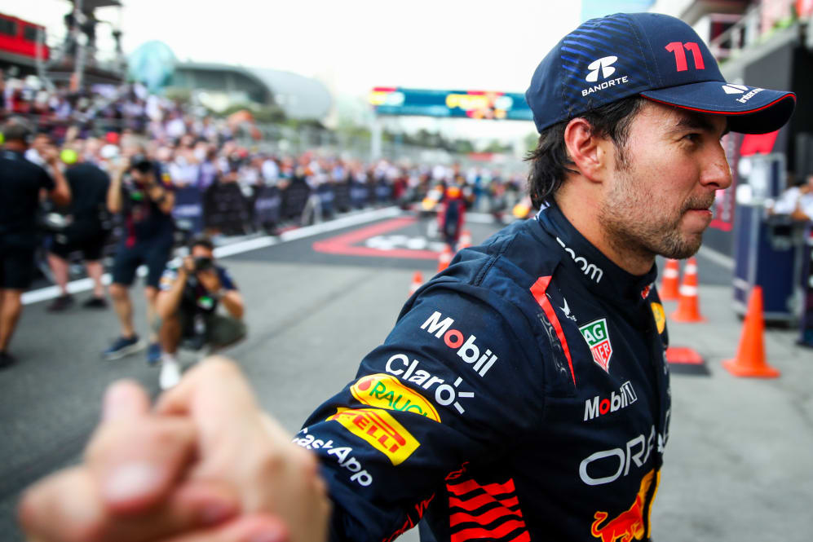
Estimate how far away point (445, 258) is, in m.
7.648
